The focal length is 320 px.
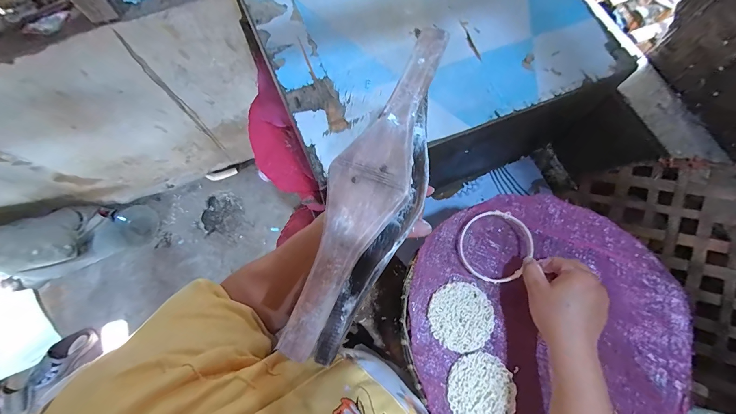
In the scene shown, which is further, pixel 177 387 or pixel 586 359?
pixel 586 359

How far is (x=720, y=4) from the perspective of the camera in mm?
542

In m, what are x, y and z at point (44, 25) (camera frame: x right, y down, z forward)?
(-0.761, -0.426, 0.743)

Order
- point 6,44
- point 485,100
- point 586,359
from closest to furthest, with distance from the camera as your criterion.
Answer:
point 586,359, point 485,100, point 6,44

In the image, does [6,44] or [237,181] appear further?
[237,181]

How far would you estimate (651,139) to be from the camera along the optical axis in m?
0.603

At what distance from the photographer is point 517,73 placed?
476mm

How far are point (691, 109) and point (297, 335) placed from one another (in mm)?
852

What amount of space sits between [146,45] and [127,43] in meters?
0.041

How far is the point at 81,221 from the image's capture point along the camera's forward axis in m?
1.271

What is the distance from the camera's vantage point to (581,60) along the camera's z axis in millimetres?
484

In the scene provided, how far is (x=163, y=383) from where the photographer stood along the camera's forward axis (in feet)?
0.646

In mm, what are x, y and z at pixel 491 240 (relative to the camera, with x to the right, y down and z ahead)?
(166, 45, 425)

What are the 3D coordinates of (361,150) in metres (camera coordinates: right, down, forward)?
(-0.005, -0.041, 0.233)

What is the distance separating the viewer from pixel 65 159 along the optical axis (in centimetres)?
104.4

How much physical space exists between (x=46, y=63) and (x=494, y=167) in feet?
3.528

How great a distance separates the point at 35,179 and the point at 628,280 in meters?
1.635

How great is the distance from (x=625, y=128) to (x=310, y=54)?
619mm

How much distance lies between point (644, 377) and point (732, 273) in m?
0.240

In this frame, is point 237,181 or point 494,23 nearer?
point 494,23

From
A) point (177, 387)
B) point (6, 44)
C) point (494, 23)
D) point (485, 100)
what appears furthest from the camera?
point (6, 44)

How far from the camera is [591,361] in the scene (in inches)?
11.37

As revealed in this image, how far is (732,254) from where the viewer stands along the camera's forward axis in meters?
0.462
